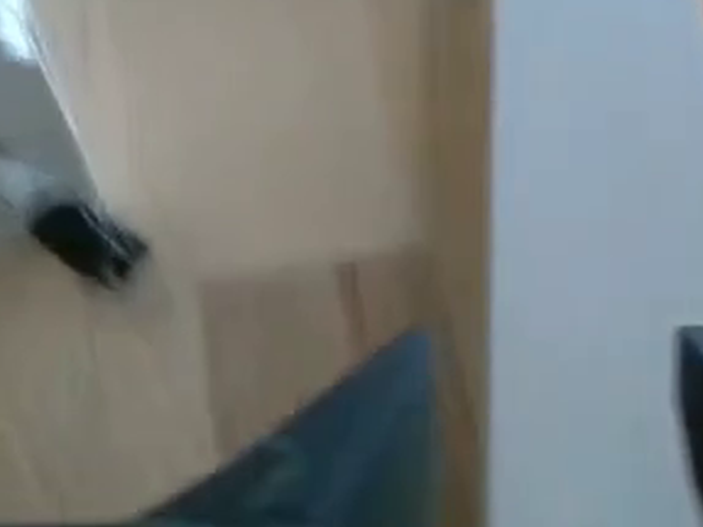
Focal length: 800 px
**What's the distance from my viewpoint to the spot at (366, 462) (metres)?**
0.068 m or so.

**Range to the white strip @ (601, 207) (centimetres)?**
About 15.8 cm.

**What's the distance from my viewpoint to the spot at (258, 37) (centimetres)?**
Looks like 18.7 cm.

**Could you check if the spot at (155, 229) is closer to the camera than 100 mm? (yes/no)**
No

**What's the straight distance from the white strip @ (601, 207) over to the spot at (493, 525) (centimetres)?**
Roughly 6.8 cm in a straight line.

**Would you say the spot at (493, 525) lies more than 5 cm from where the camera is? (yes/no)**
Yes

